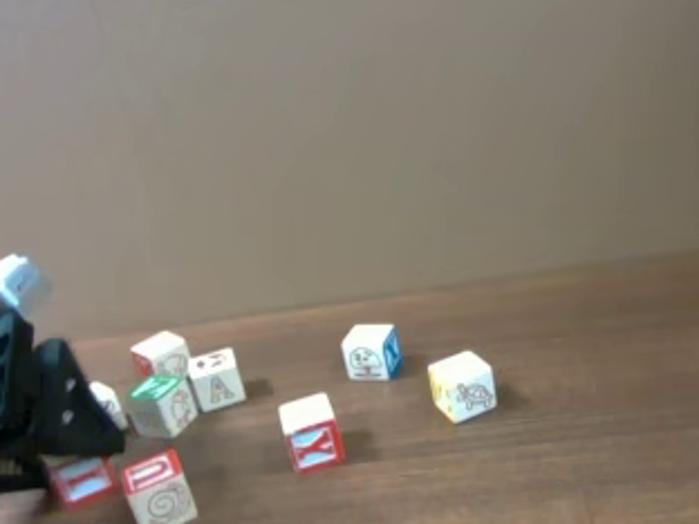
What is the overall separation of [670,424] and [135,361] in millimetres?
423

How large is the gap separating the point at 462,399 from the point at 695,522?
0.520ft

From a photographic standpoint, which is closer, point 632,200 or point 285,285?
point 632,200

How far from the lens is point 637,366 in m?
0.458

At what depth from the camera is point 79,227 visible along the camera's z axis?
654 mm

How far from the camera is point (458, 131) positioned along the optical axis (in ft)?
1.928

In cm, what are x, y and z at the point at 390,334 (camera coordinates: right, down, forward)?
(3.1, 5.1, 51.1)

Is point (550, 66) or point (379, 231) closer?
point (550, 66)

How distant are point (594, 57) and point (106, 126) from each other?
388mm

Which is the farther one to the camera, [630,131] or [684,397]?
[630,131]

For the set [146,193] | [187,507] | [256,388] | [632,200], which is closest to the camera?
[187,507]

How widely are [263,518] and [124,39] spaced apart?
1.241 ft

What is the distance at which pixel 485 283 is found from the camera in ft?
2.072

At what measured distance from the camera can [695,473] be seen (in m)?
0.351

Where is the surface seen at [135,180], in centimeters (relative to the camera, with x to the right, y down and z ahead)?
(-17.1, -6.5, 63.3)

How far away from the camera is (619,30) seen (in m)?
0.544

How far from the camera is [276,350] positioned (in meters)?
0.592

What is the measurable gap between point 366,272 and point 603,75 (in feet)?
0.841

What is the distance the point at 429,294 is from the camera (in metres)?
0.631

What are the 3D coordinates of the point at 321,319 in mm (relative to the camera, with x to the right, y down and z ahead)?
(-21, 49, 630)

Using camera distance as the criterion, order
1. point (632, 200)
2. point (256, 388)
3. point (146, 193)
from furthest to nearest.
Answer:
point (146, 193) > point (632, 200) > point (256, 388)

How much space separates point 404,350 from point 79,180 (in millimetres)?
304

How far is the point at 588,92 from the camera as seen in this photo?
564mm
